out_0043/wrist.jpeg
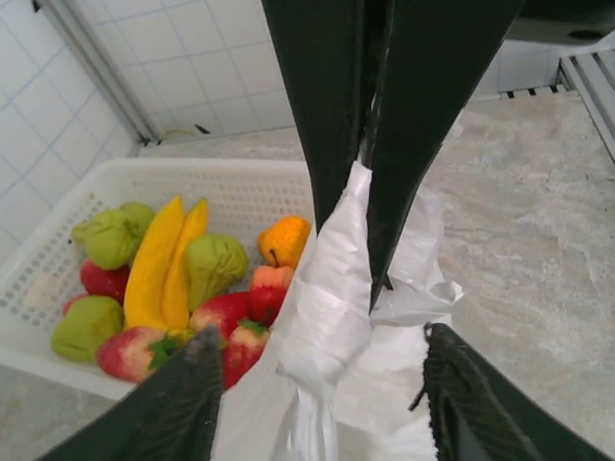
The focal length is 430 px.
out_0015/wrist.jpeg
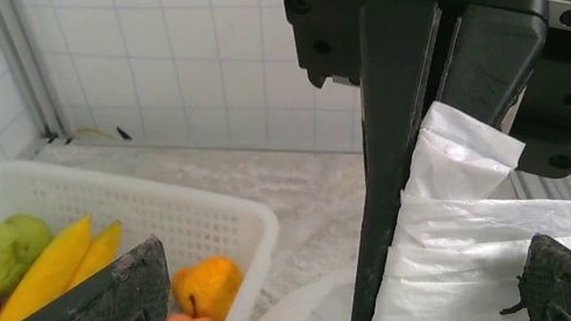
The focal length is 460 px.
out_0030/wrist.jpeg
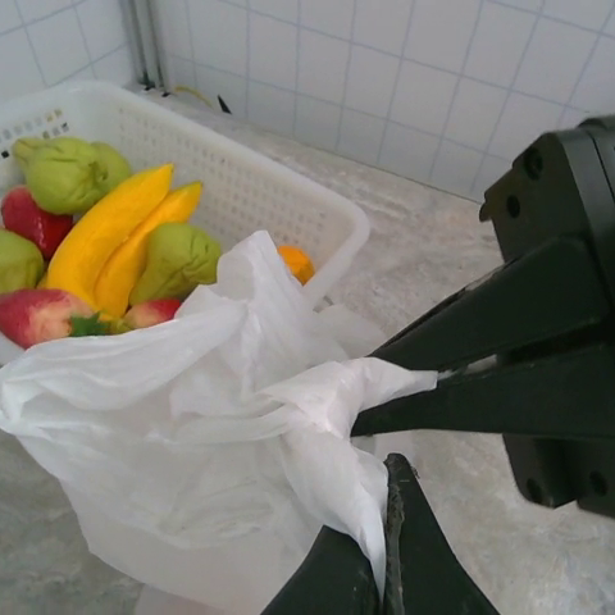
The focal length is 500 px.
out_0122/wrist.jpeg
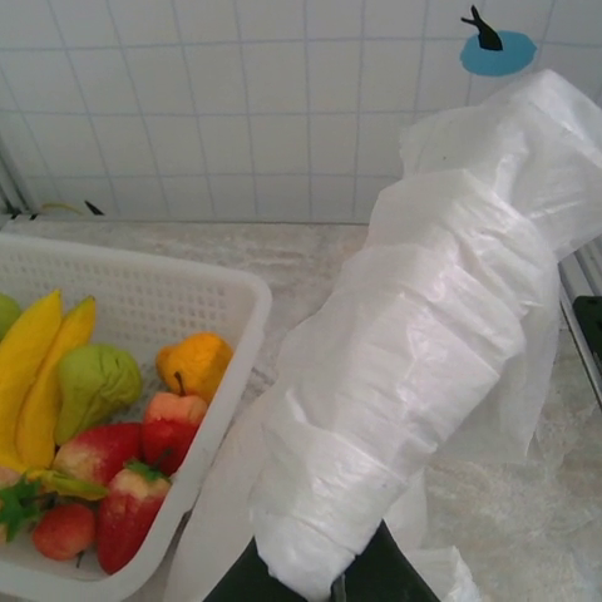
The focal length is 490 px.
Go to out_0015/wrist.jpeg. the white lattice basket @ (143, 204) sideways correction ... left: 208 millimeters
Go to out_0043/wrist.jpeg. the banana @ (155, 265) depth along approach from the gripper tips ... 305 millimeters
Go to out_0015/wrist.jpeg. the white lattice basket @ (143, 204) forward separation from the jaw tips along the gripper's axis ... 305 millimeters
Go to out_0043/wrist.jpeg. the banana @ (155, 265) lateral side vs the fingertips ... left
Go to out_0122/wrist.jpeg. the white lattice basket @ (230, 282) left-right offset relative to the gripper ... left: 74 millimeters
